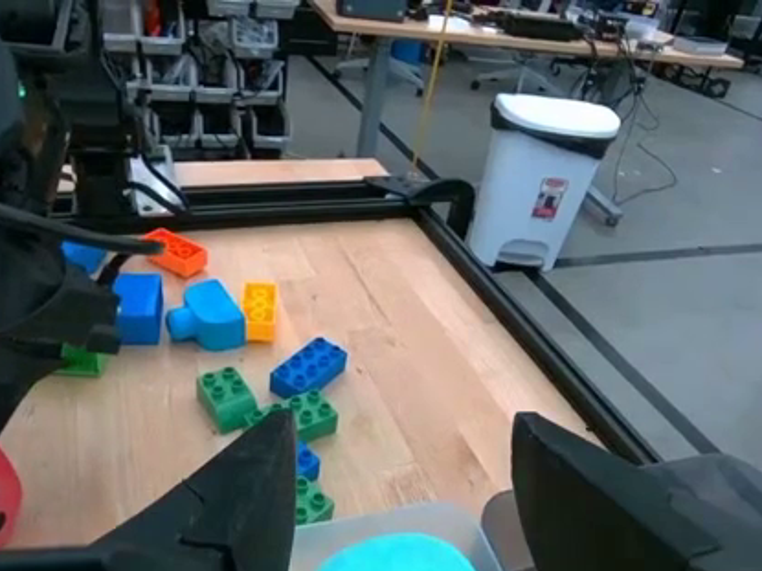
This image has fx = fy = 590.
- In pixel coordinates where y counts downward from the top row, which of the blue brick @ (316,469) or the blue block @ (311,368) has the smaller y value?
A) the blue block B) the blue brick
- A) the blue block
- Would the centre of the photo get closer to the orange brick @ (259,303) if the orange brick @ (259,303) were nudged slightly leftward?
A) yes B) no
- B) no
